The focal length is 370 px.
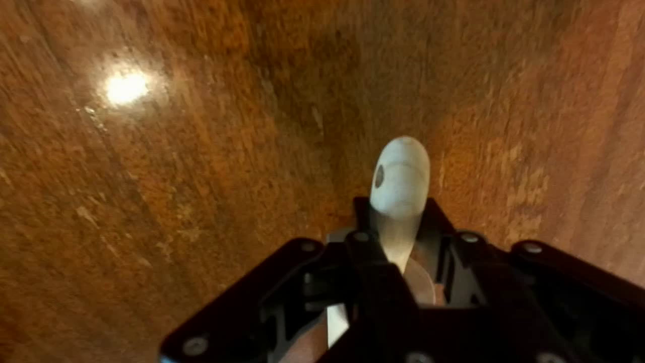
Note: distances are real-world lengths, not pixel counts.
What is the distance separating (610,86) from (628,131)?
0.158 feet

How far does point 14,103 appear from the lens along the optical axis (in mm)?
143

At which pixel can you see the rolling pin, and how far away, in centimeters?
[401,176], 14.8 centimeters

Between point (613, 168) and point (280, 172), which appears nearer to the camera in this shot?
point (280, 172)

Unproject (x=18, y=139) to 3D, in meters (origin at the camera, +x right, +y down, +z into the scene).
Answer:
(-0.125, -0.018, 0.151)

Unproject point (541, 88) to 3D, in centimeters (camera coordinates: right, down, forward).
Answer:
(12.0, -5.2, 20.5)

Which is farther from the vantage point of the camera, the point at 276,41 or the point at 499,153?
the point at 499,153

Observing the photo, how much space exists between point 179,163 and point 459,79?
14.4cm

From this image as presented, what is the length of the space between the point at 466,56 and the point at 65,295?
0.246 m

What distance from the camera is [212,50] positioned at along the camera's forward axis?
0.494ft

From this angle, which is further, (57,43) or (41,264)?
(41,264)

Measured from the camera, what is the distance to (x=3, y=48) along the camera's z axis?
132 mm

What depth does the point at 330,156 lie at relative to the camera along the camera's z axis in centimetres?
19.5

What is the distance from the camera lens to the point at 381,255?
114 millimetres

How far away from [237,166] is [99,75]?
6.8 cm

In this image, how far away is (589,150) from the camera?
246 millimetres

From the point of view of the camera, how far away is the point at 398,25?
0.539ft

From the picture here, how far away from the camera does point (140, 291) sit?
21.5 centimetres
